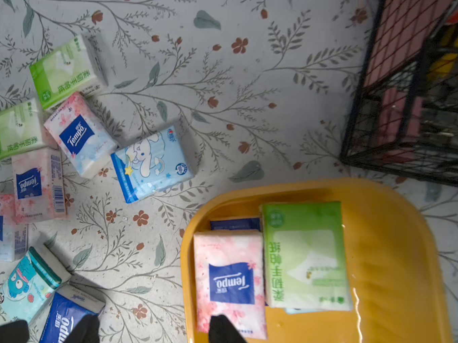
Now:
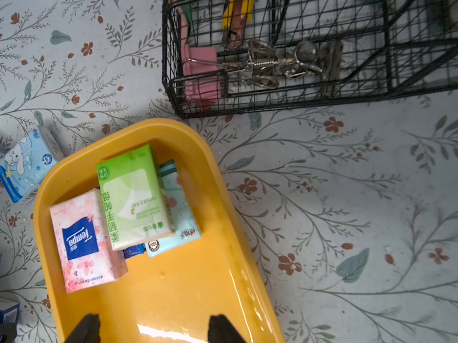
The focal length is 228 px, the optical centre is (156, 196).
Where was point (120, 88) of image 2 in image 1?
[272, 105]
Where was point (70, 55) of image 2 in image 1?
[216, 47]
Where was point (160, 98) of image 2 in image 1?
[320, 132]
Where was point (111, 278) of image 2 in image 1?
[262, 336]
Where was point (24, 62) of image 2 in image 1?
[154, 39]
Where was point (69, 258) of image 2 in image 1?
[213, 299]
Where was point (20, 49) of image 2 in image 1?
[152, 20]
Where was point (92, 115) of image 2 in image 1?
[229, 126]
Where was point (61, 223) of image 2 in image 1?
[210, 258]
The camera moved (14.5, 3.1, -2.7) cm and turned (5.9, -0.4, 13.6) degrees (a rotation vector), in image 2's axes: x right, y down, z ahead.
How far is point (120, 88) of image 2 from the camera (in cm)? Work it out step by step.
Same point in image 1: (272, 105)
Lens distortion: small, but non-square pixels can throw off triangulation
Depth: about 27.6 cm
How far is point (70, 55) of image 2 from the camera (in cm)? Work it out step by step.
Same point in image 1: (216, 47)
Lens distortion: small, but non-square pixels can throw off triangulation
Depth: about 29.8 cm
